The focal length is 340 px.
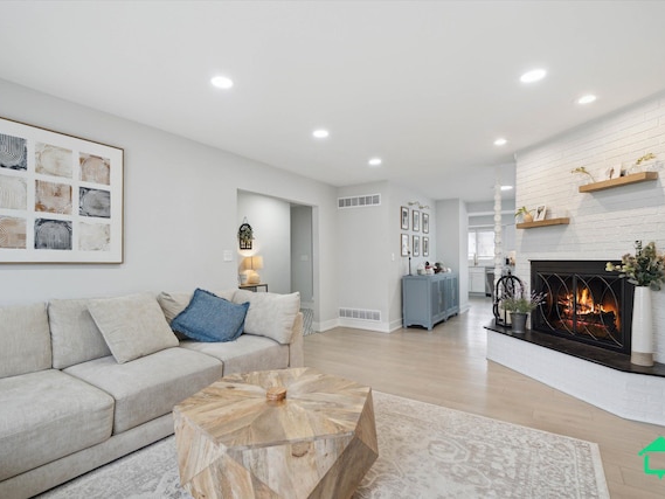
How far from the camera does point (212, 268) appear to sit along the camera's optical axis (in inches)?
149

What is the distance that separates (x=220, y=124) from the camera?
322 cm

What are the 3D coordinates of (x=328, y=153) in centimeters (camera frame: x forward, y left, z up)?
(419, 5, 117)

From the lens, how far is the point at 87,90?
2539 millimetres

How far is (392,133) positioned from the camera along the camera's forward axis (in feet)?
11.7

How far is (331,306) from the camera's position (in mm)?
5856

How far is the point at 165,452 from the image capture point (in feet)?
6.72

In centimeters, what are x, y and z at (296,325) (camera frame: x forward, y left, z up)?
(326, 35, -72)

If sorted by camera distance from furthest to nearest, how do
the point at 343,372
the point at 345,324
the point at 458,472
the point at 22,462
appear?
the point at 345,324, the point at 343,372, the point at 458,472, the point at 22,462

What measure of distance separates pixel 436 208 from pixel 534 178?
392 centimetres

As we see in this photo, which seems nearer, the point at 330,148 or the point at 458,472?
the point at 458,472

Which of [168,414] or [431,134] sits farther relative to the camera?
[431,134]

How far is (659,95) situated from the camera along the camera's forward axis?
2758 mm

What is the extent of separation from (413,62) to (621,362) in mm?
2768

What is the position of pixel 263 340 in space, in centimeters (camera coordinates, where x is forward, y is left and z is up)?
(308, 62, -82)

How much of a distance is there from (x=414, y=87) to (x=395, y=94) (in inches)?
6.3

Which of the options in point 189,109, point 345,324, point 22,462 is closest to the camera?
point 22,462

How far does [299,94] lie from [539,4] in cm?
158

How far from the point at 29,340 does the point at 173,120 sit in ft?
6.78

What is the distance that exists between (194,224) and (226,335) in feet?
4.30

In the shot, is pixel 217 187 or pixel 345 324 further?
pixel 345 324

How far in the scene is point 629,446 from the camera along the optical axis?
86.8 inches

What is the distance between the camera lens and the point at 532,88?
262 centimetres
